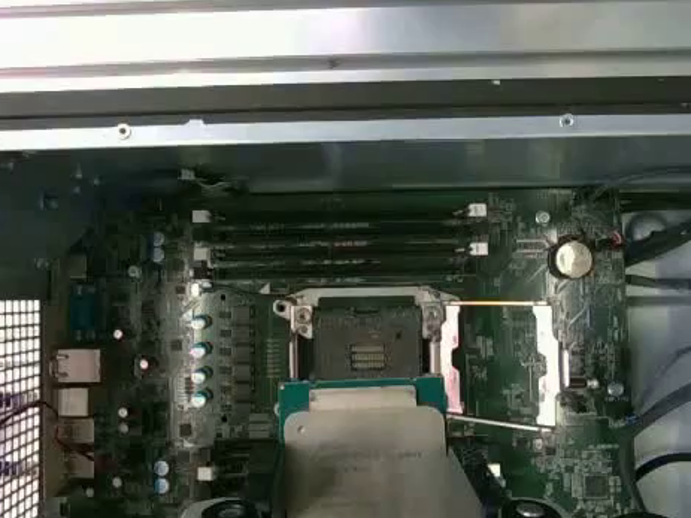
The surface at (658, 364) is more remote from the camera than the surface at (399, 132) by 158 mm.
The surface at (309, 170) is more remote from the camera than the surface at (170, 88) by 102 mm.
The surface at (587, 257) is more remote from the camera than the surface at (339, 453) by 164 mm.
